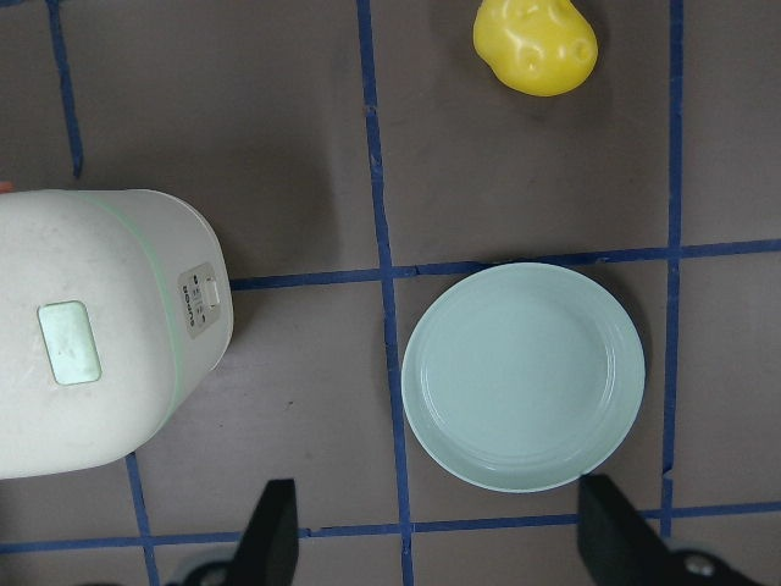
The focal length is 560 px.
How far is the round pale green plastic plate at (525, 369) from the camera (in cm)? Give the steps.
Real size ≈ 20.1 cm
Edges: (403, 377), (643, 377)
Size in the image = 643 - 403 = 240 px
Depth = focal length · real size / size in the image = 560 · 20.1 / 240 = 46.9 cm
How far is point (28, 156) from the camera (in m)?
0.47
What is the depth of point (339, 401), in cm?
50.1
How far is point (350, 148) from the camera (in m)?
0.46
